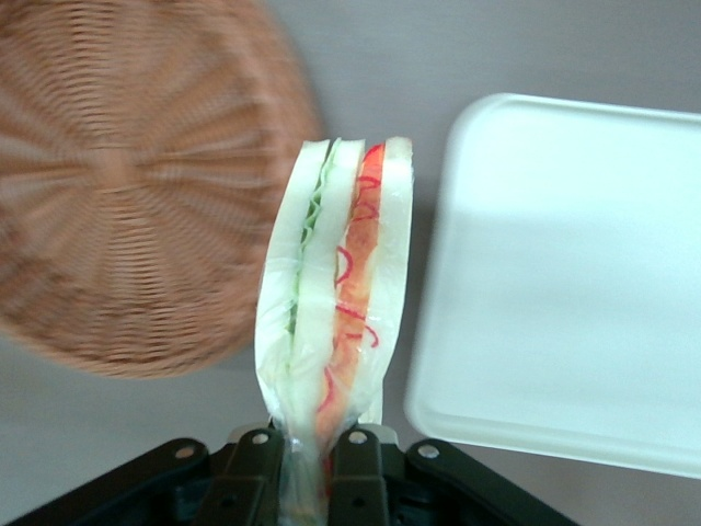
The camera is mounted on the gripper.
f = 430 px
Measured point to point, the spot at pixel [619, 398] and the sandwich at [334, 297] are 0.306 m apart.
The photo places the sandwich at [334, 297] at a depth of 0.134 m.
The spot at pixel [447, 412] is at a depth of 0.351 m.
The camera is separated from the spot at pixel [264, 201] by 0.295 m.
